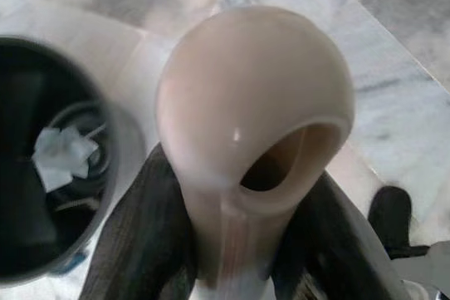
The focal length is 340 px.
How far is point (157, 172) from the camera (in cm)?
6.7
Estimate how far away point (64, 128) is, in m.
0.649
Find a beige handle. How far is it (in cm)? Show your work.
Location: (254, 112)
Opposite edges: (178, 178), (336, 151)
Size in the image = sqrt((336 - 178)^2 + (178 - 151)^2) = 160 px
Real size ≈ 2.9 cm
Depth = focal length * real size / size in the image = 340 * 2.9 / 160 = 6.2 cm
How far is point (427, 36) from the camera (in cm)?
64.2
